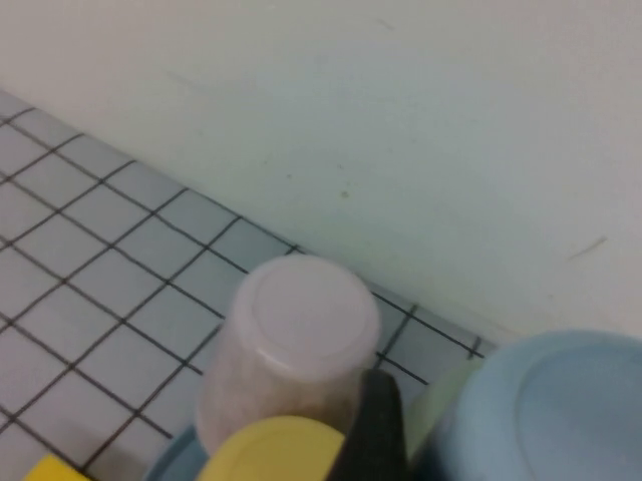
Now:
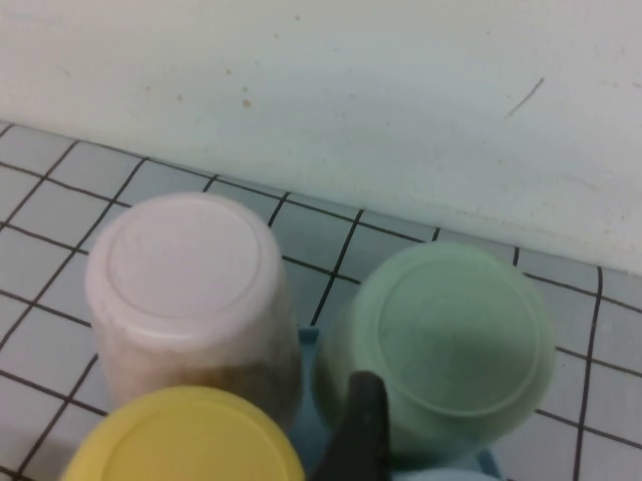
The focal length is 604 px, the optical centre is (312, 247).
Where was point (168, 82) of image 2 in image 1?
[284, 162]
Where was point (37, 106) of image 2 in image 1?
[162, 153]
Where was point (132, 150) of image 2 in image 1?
[230, 208]
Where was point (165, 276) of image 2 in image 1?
[296, 323]
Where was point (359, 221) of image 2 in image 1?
[413, 315]
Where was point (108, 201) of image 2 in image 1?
[203, 247]
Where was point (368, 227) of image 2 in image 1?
[418, 322]
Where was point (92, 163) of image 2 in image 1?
[195, 211]
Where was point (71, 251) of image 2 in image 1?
[165, 281]
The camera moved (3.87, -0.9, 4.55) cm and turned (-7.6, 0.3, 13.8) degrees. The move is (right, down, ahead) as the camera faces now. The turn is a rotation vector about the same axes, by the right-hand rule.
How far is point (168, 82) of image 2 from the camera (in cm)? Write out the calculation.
Match in image 1: (284, 162)
Lens distortion: small
Without the rotation = (284, 162) rotated by (7.6, -0.3, -13.8) degrees = (250, 89)
Shift in x = 250 − 168 = 82 px
Pixels from centre = 250 − 312 = -62 px
Depth = (focal length × move right − pixels from centre × move ahead) / shift = (604 × 3.87 − (-62) × 4.55) / 82 = (2337.48 − (-282.1)) / 82 = 2619.58 / 82 = 31.9 cm
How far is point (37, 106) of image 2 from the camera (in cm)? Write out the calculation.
Match in image 1: (162, 153)
Lens distortion: small
Without the rotation = (162, 153) rotated by (7.6, -0.3, -13.8) degrees = (126, 110)
Shift in x = 126 − 37 = 89 px
Pixels from centre = 126 − 312 = -186 px
Depth = (focal length × move right − pixels from centre × move ahead) / shift = (604 × 3.87 − (-186) × 4.55) / 89 = (2337.48 − (-846.3)) / 89 = 3183.78 / 89 = 35.8 cm
